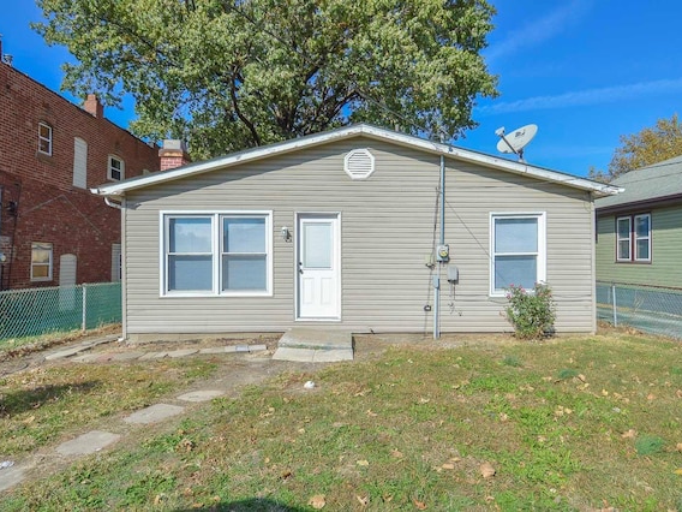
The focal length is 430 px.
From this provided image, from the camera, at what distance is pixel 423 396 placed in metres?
4.43

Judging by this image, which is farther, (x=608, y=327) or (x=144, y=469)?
(x=608, y=327)

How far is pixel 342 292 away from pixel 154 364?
322cm

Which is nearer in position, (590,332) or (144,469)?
(144,469)

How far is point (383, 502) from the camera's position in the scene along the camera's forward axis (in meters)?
2.57

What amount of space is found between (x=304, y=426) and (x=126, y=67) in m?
17.0

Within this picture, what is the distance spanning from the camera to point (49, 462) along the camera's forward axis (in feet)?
10.2

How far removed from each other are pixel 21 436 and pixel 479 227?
269 inches

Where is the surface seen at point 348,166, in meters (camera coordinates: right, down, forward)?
(0.14, -1.60, 7.59)

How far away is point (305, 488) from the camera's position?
271 centimetres

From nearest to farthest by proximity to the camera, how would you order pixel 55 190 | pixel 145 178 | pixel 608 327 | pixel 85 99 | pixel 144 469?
pixel 144 469 < pixel 145 178 < pixel 608 327 < pixel 55 190 < pixel 85 99

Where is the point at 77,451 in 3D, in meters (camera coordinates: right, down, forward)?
(-2.05, 1.52, 3.30)

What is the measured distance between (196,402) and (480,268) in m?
5.25

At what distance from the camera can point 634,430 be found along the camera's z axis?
3576mm

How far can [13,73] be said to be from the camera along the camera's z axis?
35.2ft

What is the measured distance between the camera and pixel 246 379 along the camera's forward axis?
207 inches

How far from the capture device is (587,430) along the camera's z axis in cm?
356

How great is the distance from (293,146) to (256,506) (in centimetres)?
595

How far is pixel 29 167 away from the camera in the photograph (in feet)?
36.9

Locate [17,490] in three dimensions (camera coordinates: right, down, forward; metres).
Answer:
(-2.06, 1.50, 2.72)

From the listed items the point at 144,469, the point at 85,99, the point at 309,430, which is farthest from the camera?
the point at 85,99

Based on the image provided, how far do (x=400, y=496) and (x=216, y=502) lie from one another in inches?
43.7

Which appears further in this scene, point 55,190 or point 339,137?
point 55,190
